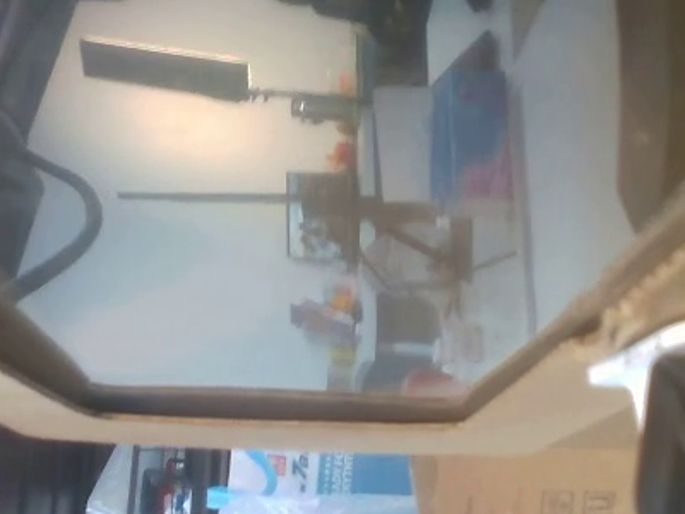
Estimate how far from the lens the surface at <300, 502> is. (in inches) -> Approx. 42.7 in.
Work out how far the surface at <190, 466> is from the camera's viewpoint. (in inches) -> Approx. 76.6 in.
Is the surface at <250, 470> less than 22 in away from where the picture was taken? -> No.
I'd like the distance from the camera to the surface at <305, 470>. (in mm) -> Approx. 1290 mm.
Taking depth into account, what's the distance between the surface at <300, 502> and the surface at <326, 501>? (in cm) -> Approx. 2.7 cm.
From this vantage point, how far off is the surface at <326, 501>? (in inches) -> Approx. 42.8 in.
